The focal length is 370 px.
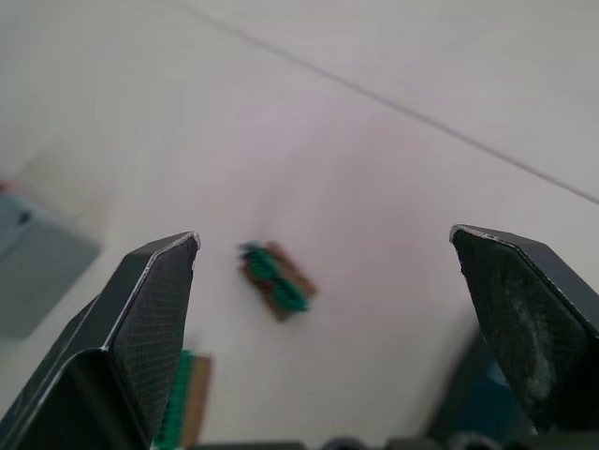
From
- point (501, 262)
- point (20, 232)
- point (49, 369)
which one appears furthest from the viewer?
point (20, 232)

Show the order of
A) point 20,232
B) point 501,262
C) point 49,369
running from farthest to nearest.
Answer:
point 20,232 → point 501,262 → point 49,369

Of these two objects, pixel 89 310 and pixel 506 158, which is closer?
pixel 89 310

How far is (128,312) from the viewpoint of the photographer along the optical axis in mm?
63

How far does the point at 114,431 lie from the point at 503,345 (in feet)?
0.256

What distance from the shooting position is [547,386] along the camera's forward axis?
2.60 inches

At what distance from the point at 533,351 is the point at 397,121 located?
19.1 cm

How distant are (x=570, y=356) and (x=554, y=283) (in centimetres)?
1.2

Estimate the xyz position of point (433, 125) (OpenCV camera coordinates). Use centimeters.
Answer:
(8.6, -6.1, 23.2)

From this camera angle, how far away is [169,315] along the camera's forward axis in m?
0.080

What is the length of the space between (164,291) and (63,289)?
0.173 metres

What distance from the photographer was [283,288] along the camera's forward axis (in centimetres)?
18.5

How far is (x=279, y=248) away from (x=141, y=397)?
5.40 inches

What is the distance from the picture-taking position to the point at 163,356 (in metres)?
0.075

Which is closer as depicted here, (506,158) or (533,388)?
(533,388)

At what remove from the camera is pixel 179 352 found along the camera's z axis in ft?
0.284

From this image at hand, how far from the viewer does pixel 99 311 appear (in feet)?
0.205

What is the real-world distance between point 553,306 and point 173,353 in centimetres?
7.6

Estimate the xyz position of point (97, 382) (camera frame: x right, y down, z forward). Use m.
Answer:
(-0.032, 0.025, 0.058)

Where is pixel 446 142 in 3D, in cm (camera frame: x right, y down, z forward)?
(9.1, -4.9, 22.5)

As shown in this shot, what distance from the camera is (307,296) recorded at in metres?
0.182

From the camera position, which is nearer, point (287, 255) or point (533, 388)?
point (533, 388)

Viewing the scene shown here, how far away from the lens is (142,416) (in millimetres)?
66
